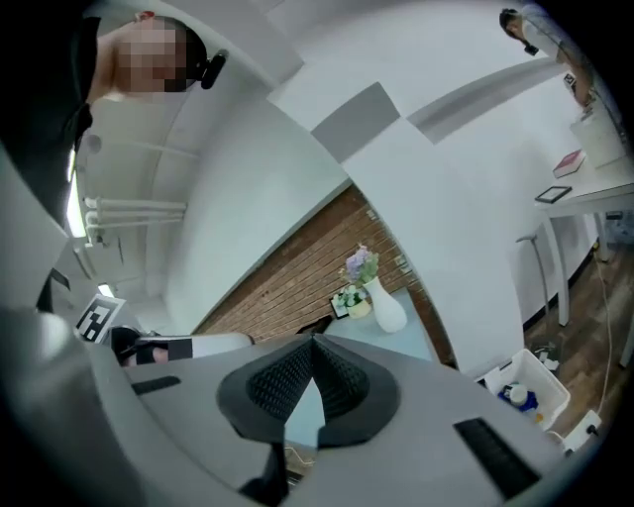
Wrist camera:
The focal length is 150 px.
Query: If I'm looking through this camera, how far away is the point at (x=308, y=209)? Reply in plain English.
Result: The point at (x=308, y=209) lies at roughly 0.874 m from the camera.
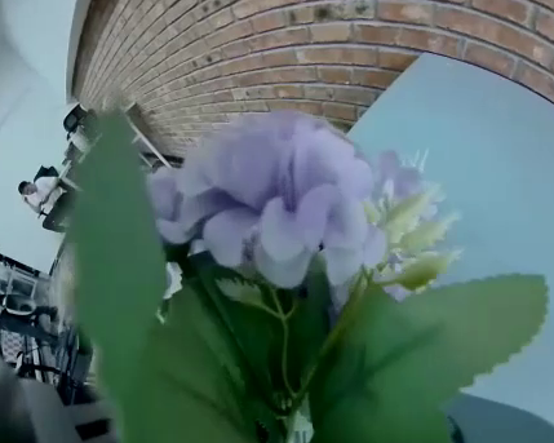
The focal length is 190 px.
Query: If I'm looking through this camera, how far away is the point at (x=375, y=128)? Reply in plain English.
Result: The point at (x=375, y=128) lies at roughly 0.189 m from the camera.
